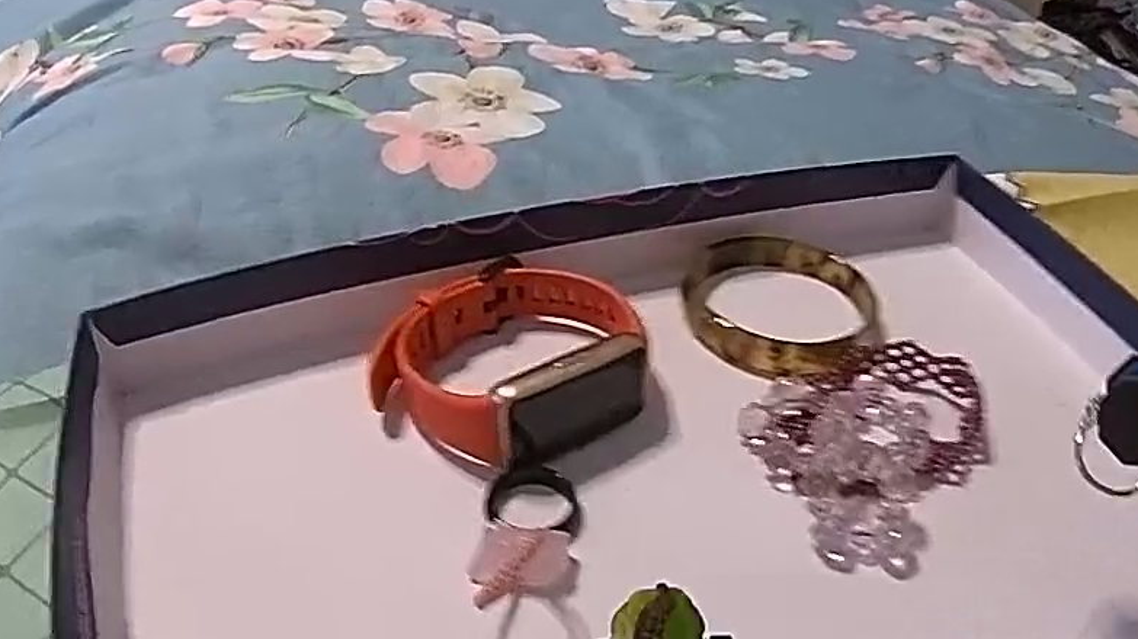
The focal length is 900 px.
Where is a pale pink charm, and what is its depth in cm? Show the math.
Pixel: (513, 561)
Endpoints: (468, 571), (572, 542)
Size in the image = √((572 - 468)² + (571 - 542)²) = 108 px
True size ≈ 2.4 cm
Depth = focal length · true size / size in the image = 900 · 2.4 / 108 = 20.0 cm
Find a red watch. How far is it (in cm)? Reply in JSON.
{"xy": [577, 398], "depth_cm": 21.9}
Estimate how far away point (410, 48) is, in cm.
56.9
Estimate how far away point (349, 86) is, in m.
0.49
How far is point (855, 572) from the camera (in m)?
0.21
